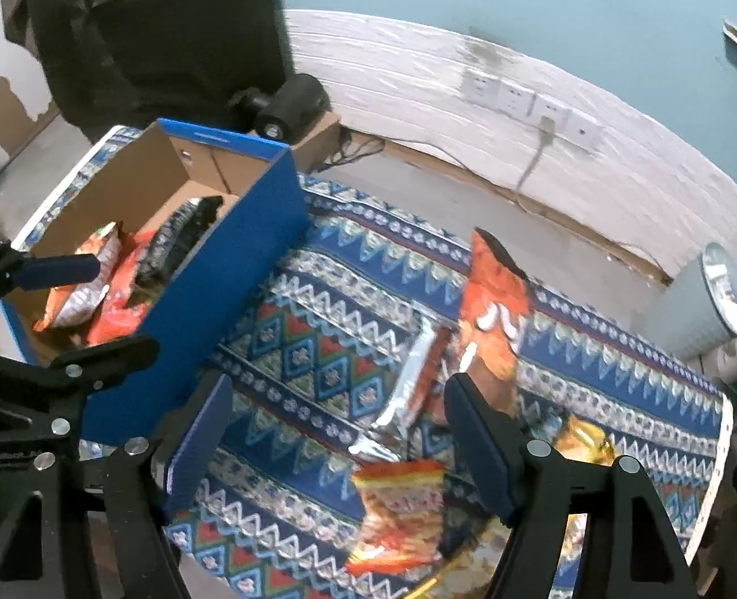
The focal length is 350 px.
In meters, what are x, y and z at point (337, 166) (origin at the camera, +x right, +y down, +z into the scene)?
(-0.084, -0.382, 0.943)

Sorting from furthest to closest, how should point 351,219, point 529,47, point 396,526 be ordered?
point 529,47, point 351,219, point 396,526

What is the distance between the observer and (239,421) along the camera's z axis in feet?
0.889

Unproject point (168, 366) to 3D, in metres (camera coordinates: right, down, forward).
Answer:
(-0.166, 0.058, 0.252)

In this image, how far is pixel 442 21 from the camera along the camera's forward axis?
0.558 meters

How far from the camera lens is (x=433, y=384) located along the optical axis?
29.7cm

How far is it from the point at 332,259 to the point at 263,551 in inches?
11.07

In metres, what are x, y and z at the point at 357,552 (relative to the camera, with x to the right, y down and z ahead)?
(-0.003, 0.187, 0.205)

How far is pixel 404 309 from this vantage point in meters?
0.334

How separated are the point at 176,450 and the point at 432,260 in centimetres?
30.8

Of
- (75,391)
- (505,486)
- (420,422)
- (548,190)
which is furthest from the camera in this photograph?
(548,190)

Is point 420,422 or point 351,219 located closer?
point 420,422

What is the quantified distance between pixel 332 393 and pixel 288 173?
0.667ft

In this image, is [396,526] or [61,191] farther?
[61,191]

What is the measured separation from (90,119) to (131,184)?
513 millimetres

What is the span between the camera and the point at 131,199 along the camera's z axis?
14.00 inches

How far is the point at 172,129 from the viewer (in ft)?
1.113

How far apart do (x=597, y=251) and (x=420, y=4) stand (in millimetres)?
770

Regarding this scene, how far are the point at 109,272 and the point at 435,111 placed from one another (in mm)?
802

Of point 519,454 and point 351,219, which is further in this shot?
point 351,219

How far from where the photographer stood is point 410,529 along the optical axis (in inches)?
8.37

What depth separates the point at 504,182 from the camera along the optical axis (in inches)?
33.86

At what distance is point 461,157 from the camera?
0.866 m
